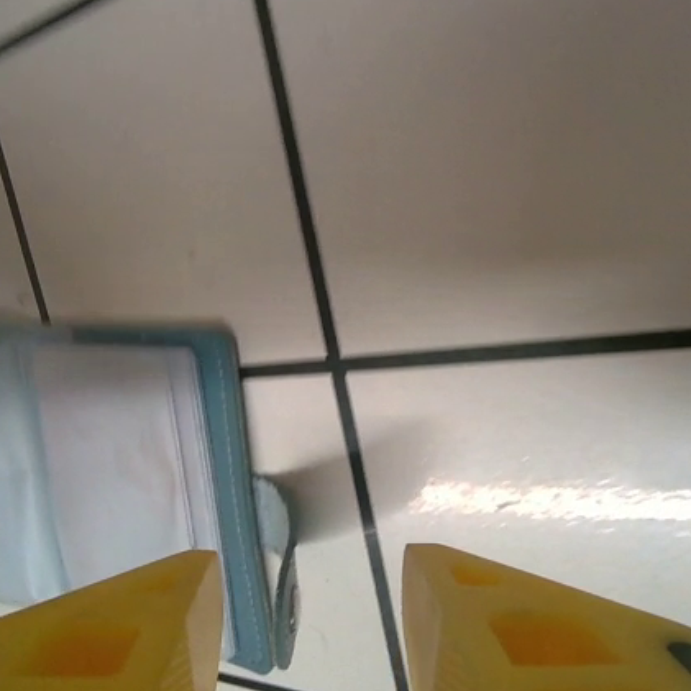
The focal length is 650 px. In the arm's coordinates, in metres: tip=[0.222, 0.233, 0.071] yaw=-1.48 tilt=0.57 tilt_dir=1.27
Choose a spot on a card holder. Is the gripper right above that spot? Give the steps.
Card holder: pixel (51, 460)
Going straight down, the gripper lands at: (451, 434)
Error right in the picture ≈ -0.126 m
Error up in the picture ≈ -0.029 m
Picture right, in the arm's axes = (cos(yaw), sin(yaw)) = (cos(-1.48), sin(-1.48)) = (0.091, -0.996)
Picture up, in the arm's axes = (-sin(yaw), cos(yaw)) = (0.996, 0.091)
Move = error right * picture right + error up * picture up = -0.126 * (0.091, -0.996) + (-0.029) * (0.996, 0.091) = (-0.040, 0.123) m
New position = tip + move = (0.222, 0.233) + (-0.040, 0.123) = (0.182, 0.356) m
Distance to move = sqrt((-0.040)^2 + 0.123^2) = 0.129 m
Lined up (within 0.02 m)? 0.129 >= 0.02, so no
